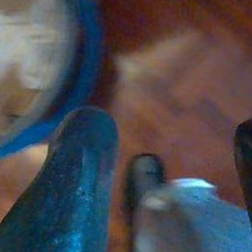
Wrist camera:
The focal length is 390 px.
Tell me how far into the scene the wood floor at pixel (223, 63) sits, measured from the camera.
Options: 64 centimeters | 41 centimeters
64 centimeters
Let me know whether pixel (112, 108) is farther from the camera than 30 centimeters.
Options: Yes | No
Yes
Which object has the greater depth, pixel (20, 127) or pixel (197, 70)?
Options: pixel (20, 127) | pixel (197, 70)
pixel (197, 70)
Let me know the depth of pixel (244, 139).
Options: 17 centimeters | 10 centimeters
10 centimeters
